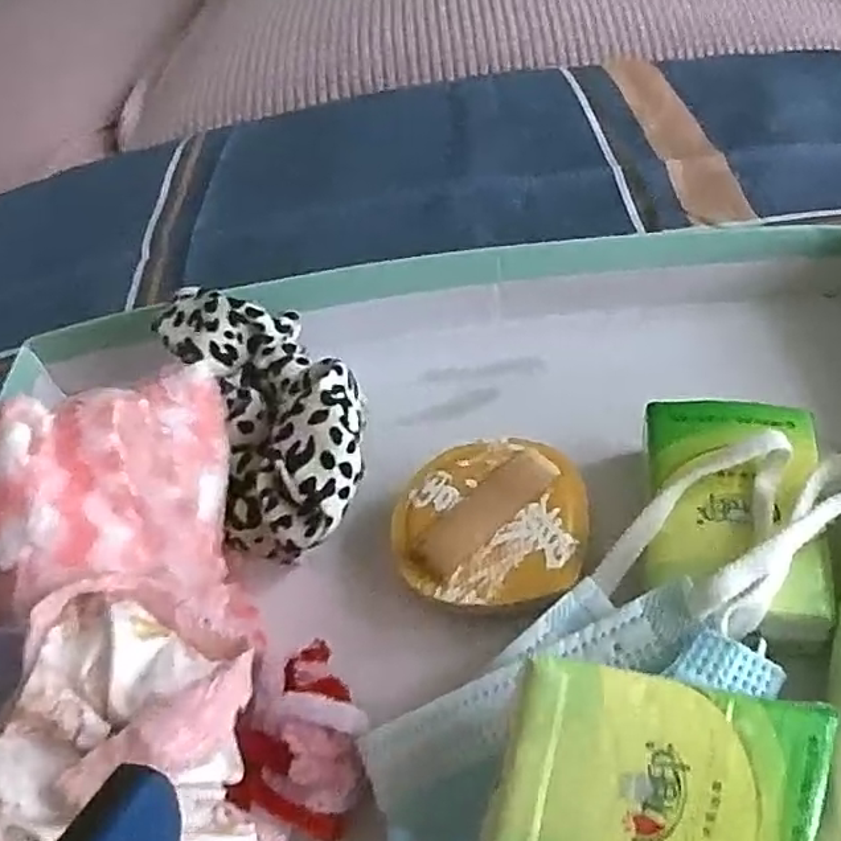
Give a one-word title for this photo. Assortment
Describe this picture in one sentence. A shallow box with a pale green rim holds soft pink fabric items, a spotted black-and-white hair tie, a round yellow item, a face mask and green packets, all in front of a blue striped cloth.
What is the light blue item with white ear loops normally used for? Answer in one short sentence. It is worn over the nose and mouth to help block germs and dust.
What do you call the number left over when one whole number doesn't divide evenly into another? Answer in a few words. The remainder
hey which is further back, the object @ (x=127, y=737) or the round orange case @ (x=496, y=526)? The more distant is the round orange case.
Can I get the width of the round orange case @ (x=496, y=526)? Close to 2.0 inches.
